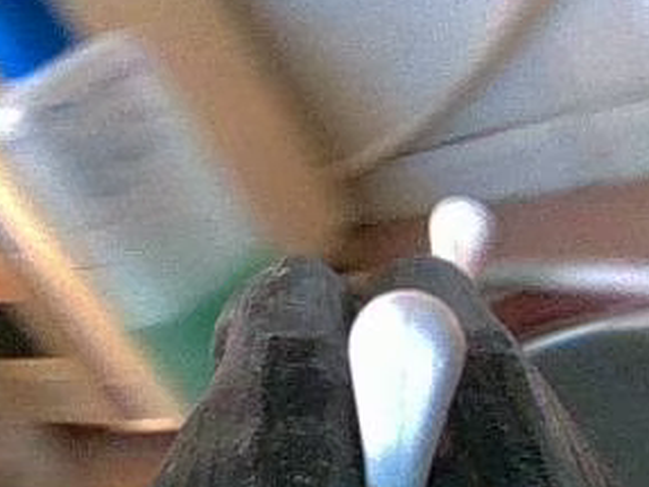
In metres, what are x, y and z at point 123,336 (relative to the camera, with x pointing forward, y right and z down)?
(0.346, -0.078, 0.035)

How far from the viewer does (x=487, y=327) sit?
7.3cm

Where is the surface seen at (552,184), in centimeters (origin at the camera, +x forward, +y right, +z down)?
(42.0, 10.4, -2.7)

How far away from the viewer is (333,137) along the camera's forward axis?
18.61 inches

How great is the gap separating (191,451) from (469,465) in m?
0.019

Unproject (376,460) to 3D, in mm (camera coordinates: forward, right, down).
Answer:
(64, 4, 15)

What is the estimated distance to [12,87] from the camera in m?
0.294

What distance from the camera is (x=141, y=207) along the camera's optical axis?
0.292m

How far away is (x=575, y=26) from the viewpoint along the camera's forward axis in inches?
14.60

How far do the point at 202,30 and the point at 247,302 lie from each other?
0.339m

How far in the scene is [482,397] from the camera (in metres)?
0.066

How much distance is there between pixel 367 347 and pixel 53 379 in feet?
1.193

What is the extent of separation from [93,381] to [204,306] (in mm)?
102

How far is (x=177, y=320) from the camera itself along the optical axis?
0.308 meters

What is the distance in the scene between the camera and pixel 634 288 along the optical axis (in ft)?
1.079

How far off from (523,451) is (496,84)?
1.179 feet

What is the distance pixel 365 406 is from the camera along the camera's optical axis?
0.214 feet

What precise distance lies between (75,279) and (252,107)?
0.419ft
